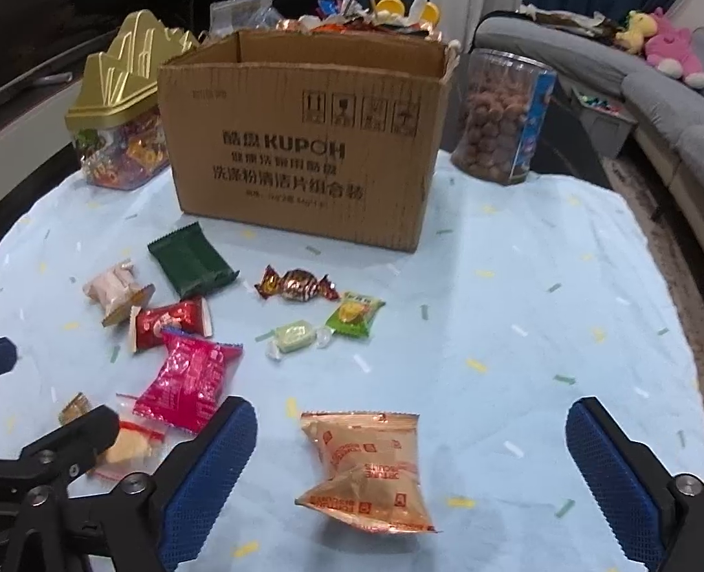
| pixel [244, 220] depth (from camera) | 36 centimeters. |
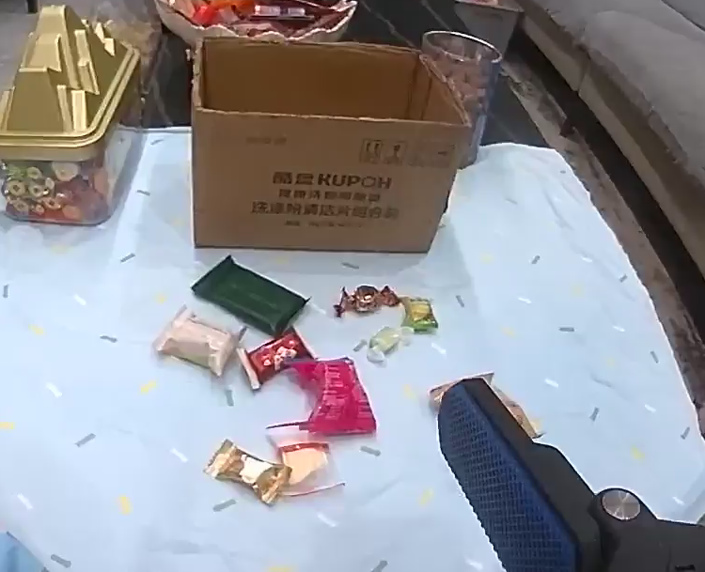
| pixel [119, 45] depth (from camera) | 55 centimeters. |
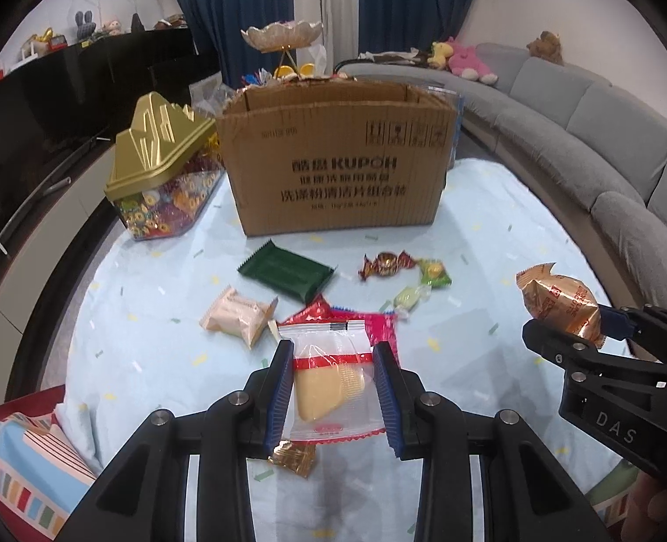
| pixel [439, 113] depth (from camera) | 21 centimeters. |
